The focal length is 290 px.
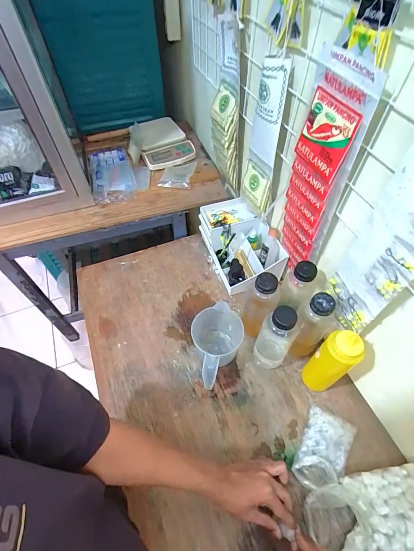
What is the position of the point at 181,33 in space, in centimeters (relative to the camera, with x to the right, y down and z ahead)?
(-6.4, -60.7, 73.5)

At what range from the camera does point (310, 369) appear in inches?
22.12

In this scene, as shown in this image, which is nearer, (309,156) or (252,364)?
(309,156)

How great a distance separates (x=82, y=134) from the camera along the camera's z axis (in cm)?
101.7

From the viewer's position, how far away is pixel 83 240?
0.798m

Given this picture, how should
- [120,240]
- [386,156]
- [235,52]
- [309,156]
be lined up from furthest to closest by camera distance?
[120,240]
[235,52]
[309,156]
[386,156]

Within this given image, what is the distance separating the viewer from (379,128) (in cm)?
36.7

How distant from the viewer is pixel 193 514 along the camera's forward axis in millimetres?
497

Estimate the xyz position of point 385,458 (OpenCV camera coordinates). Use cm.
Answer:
(32.1, 32.9, 52.8)

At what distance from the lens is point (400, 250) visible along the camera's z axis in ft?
1.195

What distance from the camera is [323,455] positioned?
507 mm

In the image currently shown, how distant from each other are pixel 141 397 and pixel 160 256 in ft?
1.224

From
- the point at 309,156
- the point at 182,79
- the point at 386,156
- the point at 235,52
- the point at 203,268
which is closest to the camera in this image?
the point at 386,156

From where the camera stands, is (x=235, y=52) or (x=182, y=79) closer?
(x=235, y=52)

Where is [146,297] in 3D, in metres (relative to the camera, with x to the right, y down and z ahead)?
(-0.151, 0.055, 0.730)

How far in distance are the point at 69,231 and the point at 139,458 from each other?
583 mm

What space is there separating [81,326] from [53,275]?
1.385 ft

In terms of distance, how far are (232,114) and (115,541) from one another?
0.713 metres

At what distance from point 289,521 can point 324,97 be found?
62.6cm

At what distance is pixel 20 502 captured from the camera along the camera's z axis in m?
0.207

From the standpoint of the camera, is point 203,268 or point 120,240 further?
point 120,240

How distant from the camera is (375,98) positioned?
13.12 inches

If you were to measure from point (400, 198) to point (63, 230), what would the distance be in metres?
0.727
